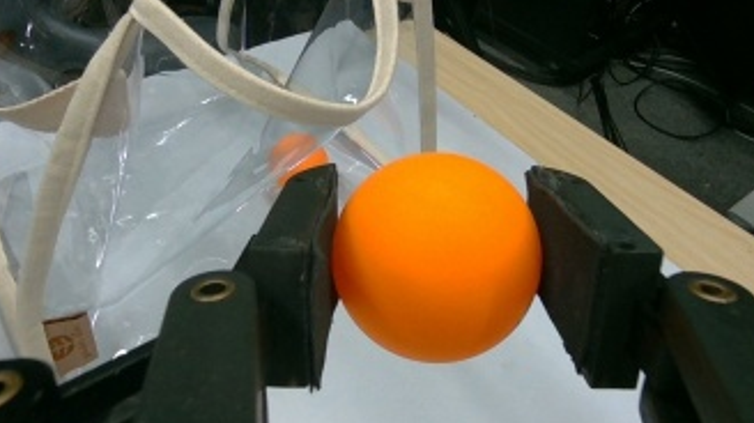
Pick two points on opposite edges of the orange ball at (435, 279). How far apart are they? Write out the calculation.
Real span ≈ 3.7 cm
Edge pixels: (435, 155), (435, 362)
Span in the image = 362 − 155 = 207 px
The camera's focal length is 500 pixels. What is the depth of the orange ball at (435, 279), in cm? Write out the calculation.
Depth = focal length × real span / span in the image = 500 × 3.7 / 207 = 8.9 cm
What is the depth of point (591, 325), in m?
0.07
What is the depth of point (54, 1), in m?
0.31
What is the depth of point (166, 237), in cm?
32.6
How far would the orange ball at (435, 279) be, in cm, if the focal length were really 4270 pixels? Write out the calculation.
Depth = focal length × real span / span in the image = 4270 × 3.7 / 207 = 76.3 cm
